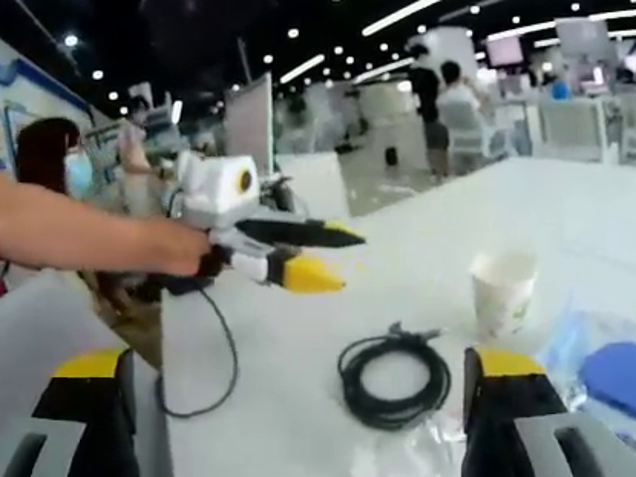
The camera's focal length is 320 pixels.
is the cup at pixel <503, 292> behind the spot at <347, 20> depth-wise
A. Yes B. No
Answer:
B
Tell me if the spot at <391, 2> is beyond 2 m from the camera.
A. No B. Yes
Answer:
B
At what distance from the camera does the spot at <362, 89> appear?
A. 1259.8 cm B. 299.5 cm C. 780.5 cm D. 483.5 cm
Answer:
D
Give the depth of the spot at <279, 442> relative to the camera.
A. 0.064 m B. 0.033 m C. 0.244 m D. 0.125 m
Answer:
C
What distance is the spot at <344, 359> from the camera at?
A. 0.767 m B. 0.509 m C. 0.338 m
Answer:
C
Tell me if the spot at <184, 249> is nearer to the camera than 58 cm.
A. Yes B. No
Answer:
A
